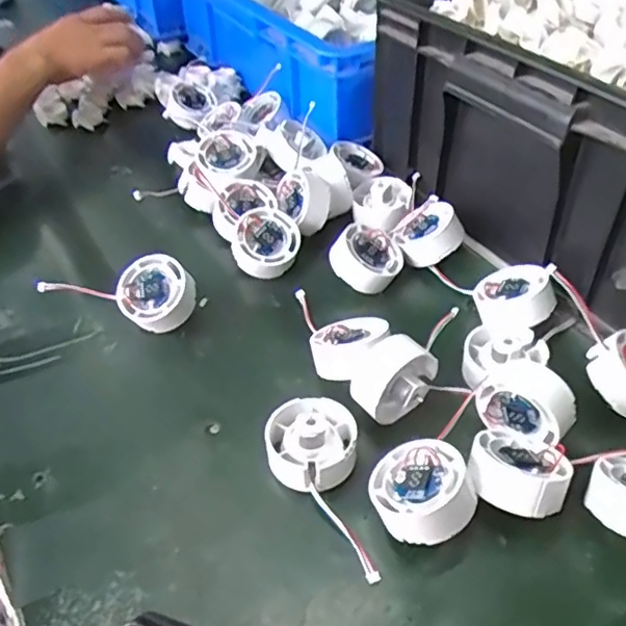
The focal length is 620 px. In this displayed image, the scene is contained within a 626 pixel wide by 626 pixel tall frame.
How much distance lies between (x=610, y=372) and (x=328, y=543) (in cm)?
20.7

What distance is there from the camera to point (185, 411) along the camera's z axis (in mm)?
424

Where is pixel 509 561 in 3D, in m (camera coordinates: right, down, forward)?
(0.108, 0.136, 0.343)

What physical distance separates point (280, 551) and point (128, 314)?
0.719 ft

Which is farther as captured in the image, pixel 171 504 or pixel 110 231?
pixel 110 231

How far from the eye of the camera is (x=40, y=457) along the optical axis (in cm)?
39.9

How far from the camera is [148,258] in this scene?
0.474 meters

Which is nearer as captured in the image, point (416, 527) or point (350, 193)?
point (416, 527)

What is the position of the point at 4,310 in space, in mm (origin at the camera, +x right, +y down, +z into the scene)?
(-244, -2, 493)

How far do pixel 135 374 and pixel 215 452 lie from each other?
9.6 centimetres

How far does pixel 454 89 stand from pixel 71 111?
1.619 ft

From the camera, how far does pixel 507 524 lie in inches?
14.00

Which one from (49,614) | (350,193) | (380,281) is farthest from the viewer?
(350,193)

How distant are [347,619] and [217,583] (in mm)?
73

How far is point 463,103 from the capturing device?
1.643 ft

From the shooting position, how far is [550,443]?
369 mm

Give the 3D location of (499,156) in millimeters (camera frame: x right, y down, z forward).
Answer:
(155, -130, 517)

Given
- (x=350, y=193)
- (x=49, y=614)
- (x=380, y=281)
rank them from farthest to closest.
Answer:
1. (x=350, y=193)
2. (x=380, y=281)
3. (x=49, y=614)

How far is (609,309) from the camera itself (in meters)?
0.448

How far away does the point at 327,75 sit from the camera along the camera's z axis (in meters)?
0.590

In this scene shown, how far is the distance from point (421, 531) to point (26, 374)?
29.7cm

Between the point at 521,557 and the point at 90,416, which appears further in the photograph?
the point at 90,416

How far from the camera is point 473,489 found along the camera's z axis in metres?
0.343
